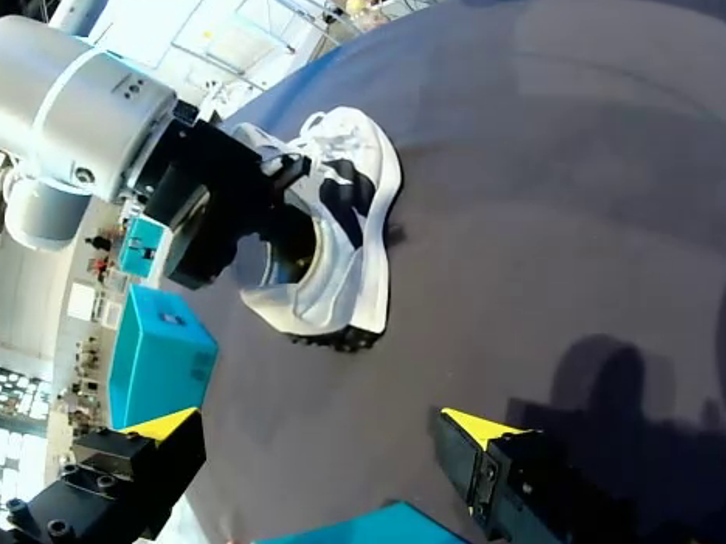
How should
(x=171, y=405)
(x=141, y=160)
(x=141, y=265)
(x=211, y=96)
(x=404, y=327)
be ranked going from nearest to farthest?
(x=141, y=160) < (x=404, y=327) < (x=171, y=405) < (x=141, y=265) < (x=211, y=96)

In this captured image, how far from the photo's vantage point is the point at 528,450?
0.224 feet

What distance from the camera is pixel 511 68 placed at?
279 millimetres

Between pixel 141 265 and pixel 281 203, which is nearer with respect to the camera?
pixel 281 203

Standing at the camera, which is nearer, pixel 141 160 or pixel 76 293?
pixel 141 160

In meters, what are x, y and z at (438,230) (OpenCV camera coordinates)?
(0.069, -0.038, 0.292)

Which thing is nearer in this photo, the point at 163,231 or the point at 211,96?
the point at 163,231

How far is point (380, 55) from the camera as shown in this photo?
1.497 feet

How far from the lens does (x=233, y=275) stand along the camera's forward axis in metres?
0.55

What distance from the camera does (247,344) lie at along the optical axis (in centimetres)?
45.0

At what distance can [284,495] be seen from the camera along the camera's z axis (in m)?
0.30

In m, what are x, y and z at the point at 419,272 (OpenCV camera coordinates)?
(0.051, 0.000, 0.292)

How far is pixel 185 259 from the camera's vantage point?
6.94 inches

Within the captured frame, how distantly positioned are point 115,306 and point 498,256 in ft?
26.83

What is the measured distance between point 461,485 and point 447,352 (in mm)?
169

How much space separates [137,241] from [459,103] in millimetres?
1582

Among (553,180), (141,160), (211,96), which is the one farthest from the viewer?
(211,96)

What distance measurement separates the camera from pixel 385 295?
298 mm

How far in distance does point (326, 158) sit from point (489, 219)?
0.16 meters

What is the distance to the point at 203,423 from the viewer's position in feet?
1.57

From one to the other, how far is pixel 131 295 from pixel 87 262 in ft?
24.11

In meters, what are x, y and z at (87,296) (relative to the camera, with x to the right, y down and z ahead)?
(-6.204, 0.475, 5.511)

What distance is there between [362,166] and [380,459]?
0.910 feet
